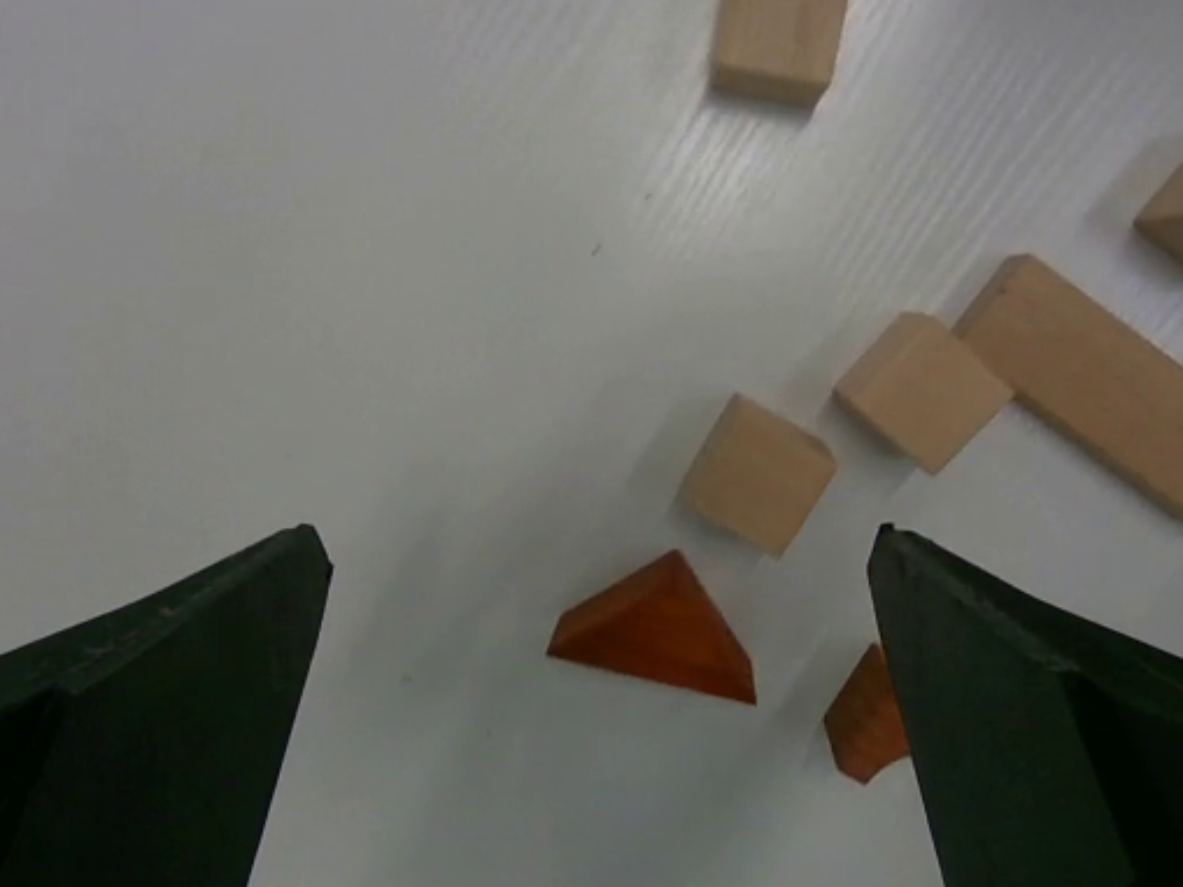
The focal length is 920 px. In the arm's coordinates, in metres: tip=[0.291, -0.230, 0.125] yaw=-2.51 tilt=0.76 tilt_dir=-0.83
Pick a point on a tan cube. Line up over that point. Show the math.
Tan cube: at (760, 473)
Where the gripper would land: (648, 455)
Error right in the image ≈ 0.030 m
Error up in the image ≈ -0.001 m
Image right, in the arm's axes = (cos(yaw), sin(yaw)) = (cos(-2.51), sin(-2.51)) = (-0.807, -0.590)
Image up, in the arm's axes = (-sin(yaw), cos(yaw)) = (0.590, -0.807)
Move = error right × image right + error up × image up = 0.030 × (-0.807, -0.590) + (-0.001) × (0.590, -0.807) = (-0.025, -0.017) m
New position = tip + move = (0.291, -0.230) + (-0.025, -0.017) = (0.266, -0.247) m
Length of the move = √((-0.025)² + (-0.017)²) = 0.030 m
Already lined up (within 0.02 m)? 0.030 ≥ 0.02, so no
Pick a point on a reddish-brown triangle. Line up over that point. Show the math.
Reddish-brown triangle: at (657, 627)
Where the gripper would land: (648, 455)
Error right in the image ≈ 0.005 m
Error up in the image ≈ -0.043 m
Image right, in the arm's axes = (cos(yaw), sin(yaw)) = (cos(-2.51), sin(-2.51)) = (-0.807, -0.590)
Image up, in the arm's axes = (-sin(yaw), cos(yaw)) = (0.590, -0.807)
Move = error right × image right + error up × image up = 0.005 × (-0.807, -0.590) + (-0.043) × (0.590, -0.807) = (-0.029, 0.032) m
New position = tip + move = (0.291, -0.230) + (-0.029, 0.032) = (0.262, -0.198) m
Length of the move = √((-0.029)² + 0.032²) = 0.043 m
Already lined up (within 0.02 m)? 0.043 ≥ 0.02, so no
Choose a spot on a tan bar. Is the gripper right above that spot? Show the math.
Tan bar: at (1121, 389)
Where the gripper would land: (648, 455)
Error right in the image ≈ 0.124 m
Error up in the image ≈ 0.019 m
Image right, in the arm's axes = (cos(yaw), sin(yaw)) = (cos(-2.51), sin(-2.51)) = (-0.807, -0.590)
Image up, in the arm's axes = (-sin(yaw), cos(yaw)) = (0.590, -0.807)
Move = error right × image right + error up × image up = 0.124 × (-0.807, -0.590) + 0.019 × (0.590, -0.807) = (-0.089, -0.088) m
New position = tip + move = (0.291, -0.230) + (-0.089, -0.088) = (0.202, -0.318) m
Length of the move = √((-0.089)² + (-0.088)²) = 0.125 m
Lined up (within 0.02 m)? 0.125 ≥ 0.02, so no
